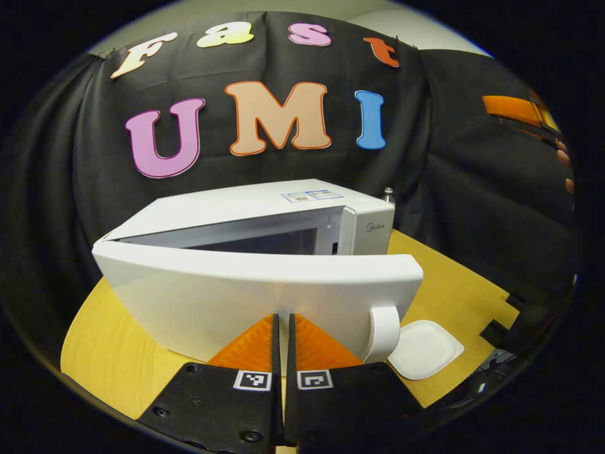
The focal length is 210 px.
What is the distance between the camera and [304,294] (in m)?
0.13

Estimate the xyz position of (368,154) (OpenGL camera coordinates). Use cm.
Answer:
(25.9, 31.2, -70.0)

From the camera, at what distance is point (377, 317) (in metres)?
0.13

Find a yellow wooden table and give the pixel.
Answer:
(115, 353)

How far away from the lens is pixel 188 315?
14.7 centimetres

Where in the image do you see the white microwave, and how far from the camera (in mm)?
(259, 211), 224 mm

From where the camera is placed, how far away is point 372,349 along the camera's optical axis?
0.389 ft

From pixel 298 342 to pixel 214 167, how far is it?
62.5 centimetres

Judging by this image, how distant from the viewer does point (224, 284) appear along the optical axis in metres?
0.13

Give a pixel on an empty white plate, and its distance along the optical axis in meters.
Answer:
(425, 348), 0.234 meters

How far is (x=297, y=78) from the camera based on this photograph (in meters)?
0.53

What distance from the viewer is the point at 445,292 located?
1.181 ft

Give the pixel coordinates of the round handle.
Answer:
(384,331)

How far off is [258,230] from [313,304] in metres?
0.11

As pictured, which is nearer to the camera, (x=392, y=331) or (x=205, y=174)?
(x=392, y=331)

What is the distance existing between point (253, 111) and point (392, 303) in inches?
26.23

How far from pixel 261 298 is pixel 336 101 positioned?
0.74 meters

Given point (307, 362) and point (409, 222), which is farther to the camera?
point (409, 222)

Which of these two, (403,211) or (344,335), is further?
(403,211)

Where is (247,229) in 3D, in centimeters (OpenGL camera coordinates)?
(-5.8, -0.3, -20.8)

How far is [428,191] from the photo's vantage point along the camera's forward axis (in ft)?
2.58
